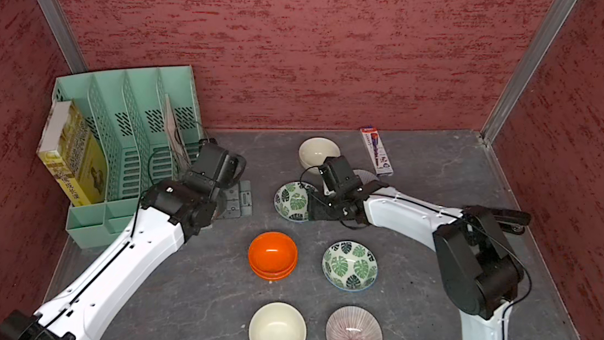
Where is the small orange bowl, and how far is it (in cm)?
(272, 255), 92.4 cm
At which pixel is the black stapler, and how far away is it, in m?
(507, 219), 0.998 m
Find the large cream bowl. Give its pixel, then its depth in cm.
(277, 332), 83.9 cm
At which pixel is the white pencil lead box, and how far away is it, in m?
(375, 143), 1.189 m
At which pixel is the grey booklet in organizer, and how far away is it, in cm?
(178, 147), 105.2 cm
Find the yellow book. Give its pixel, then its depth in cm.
(68, 147), 86.9 cm
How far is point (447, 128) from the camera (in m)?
1.254
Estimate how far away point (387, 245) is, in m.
0.991
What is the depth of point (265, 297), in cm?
90.6
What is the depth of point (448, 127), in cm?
125.6
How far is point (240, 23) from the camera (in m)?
0.986
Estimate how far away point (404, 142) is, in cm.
121.4
